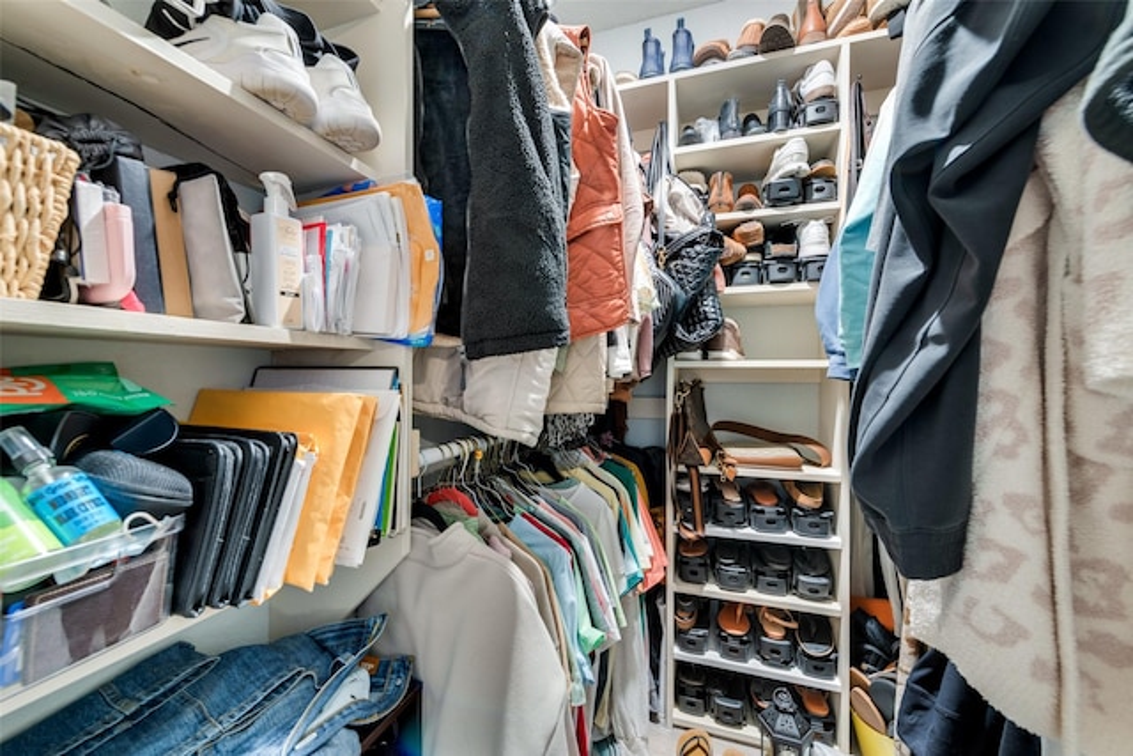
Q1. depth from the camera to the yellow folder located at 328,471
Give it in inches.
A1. 26.9

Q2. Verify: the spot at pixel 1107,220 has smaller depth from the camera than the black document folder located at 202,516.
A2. Yes

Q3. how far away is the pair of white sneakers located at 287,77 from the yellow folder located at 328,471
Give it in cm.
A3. 50.2

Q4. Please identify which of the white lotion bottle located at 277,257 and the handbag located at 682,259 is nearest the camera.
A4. white lotion bottle

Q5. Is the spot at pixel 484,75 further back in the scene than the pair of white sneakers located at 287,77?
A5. Yes

